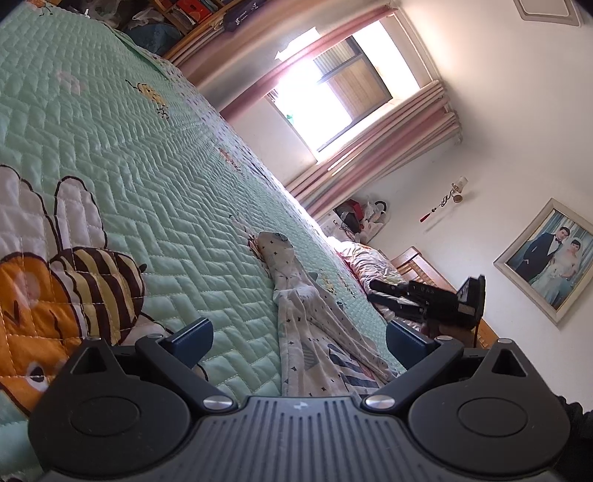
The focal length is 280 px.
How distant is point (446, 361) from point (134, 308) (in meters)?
0.134

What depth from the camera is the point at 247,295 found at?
24.4cm

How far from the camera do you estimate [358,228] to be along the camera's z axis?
2683 millimetres

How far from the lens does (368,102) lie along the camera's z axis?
301.7 centimetres

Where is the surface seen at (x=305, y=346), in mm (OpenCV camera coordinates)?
(5, 84, 249)

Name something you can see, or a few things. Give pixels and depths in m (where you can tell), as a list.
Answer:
- garment [311,326]
- green quilted bed [155,193]: 0.215 m

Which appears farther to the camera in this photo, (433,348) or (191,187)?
(191,187)

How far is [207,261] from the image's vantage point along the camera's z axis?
0.221 metres

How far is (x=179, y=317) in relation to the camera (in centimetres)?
14.4

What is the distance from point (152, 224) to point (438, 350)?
0.192 m

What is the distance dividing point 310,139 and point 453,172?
1603 mm

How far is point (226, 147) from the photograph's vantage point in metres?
0.784

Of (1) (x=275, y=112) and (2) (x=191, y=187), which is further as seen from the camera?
(1) (x=275, y=112)

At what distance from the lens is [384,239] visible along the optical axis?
267.5 centimetres

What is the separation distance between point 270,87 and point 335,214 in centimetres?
132.7

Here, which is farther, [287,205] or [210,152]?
[287,205]

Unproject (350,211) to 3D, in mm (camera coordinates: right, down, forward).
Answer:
(493, -436, 2628)

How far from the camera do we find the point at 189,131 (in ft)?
1.491
